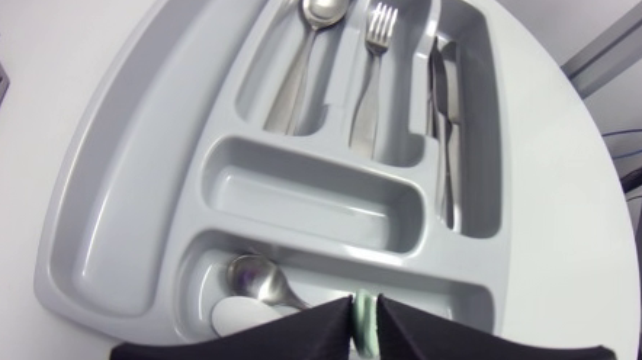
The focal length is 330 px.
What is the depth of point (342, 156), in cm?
18.1
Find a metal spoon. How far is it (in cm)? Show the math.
Location: (257, 282)
Opposite edges: (263, 303), (276, 264)
Apparent size = sqrt((276 - 263)^2 + (303 - 264)^2) = 41 px
Physical size ≈ 2.3 cm
Distance from the camera = focal length * physical size / apparent size = 330 * 2.3 / 41 = 18.5 cm
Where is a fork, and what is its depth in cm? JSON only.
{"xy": [379, 25], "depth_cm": 28.4}
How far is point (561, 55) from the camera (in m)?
0.656
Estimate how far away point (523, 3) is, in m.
0.540
